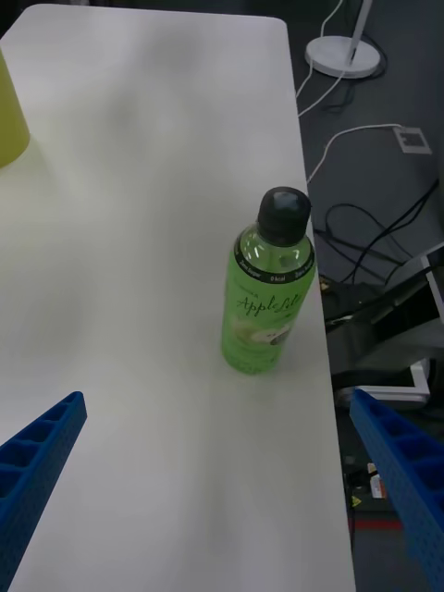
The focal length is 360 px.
**Question:** Let me know the depth of the spot at x=28, y=556. A rough figure will do.
**Answer:** 29 cm

**Question:** The spot at x=154, y=313 or the spot at x=338, y=132: which one is nearer the camera?
**Answer:** the spot at x=154, y=313

**Question:** Compute the depth of the spot at x=402, y=24 in camera coordinates. A rough figure will do.
**Answer:** 266 cm

**Question:** Tell which is farther away: the spot at x=305, y=37 or the spot at x=240, y=561.
**Answer:** the spot at x=305, y=37

**Question:** Check whether the distance from the camera to the spot at x=239, y=339 exceeds 57 cm.
**Answer:** no

**Question:** how far the spot at x=338, y=132 from the spot at x=402, y=24
A rough figure will do.
**Answer:** 154 cm

